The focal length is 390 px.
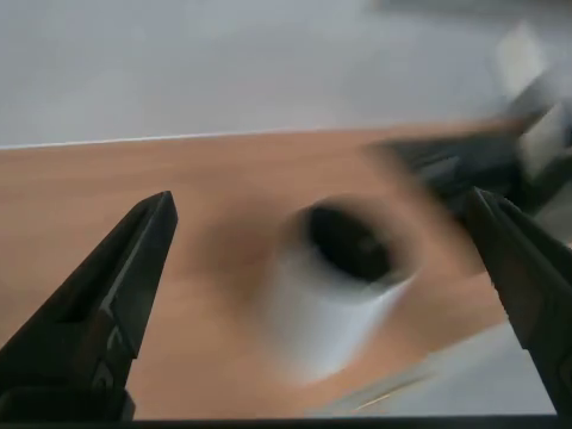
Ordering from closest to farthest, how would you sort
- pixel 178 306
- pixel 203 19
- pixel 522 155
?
pixel 178 306 → pixel 203 19 → pixel 522 155

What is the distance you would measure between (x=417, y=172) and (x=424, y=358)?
1.683 ft

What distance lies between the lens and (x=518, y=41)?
1.124 m

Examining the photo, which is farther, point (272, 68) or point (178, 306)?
point (272, 68)

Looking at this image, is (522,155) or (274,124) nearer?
(274,124)

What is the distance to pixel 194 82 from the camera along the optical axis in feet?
2.540

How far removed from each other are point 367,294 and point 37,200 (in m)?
0.541

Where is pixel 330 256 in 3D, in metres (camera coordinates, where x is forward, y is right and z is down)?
(0.422, 0.048, 0.046)

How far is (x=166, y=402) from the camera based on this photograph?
0.460 m

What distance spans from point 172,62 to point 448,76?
78.0 cm

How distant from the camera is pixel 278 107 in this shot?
2.986 feet

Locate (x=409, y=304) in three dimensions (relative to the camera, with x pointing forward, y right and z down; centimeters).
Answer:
(66.1, 21.2, 15.5)

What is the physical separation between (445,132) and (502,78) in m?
0.276

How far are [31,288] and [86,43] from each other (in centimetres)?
40.0

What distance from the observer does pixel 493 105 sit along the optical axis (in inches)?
51.91

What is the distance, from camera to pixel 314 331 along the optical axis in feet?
1.389

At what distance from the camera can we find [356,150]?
38.40 inches

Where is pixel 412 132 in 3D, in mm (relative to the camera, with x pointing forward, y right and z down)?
(1124, 369, -237)

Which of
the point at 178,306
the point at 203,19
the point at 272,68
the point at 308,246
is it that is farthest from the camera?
the point at 272,68

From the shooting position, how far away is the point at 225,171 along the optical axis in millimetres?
788

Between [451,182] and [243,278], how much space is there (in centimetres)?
60.7

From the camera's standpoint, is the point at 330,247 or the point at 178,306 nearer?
the point at 330,247

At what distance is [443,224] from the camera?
84.4cm
